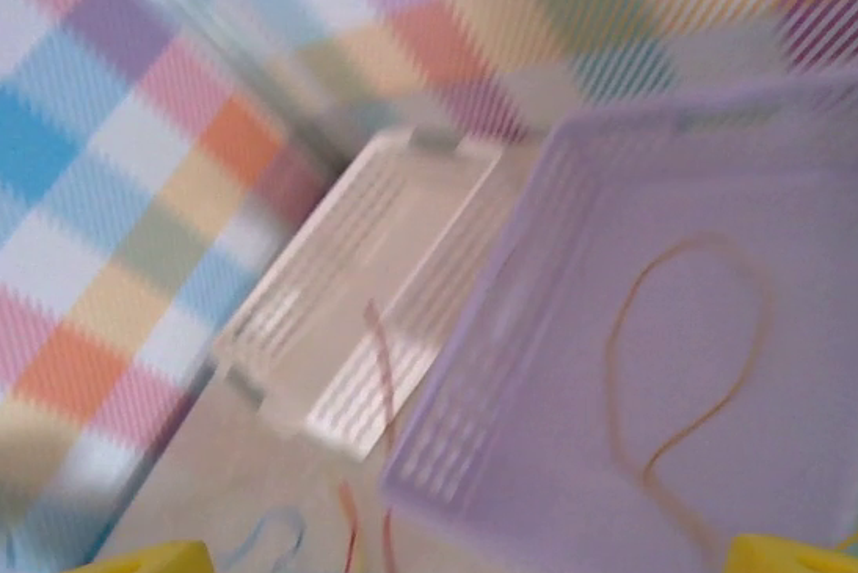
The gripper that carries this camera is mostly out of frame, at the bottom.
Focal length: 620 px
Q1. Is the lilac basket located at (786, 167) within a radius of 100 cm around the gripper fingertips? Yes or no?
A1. yes

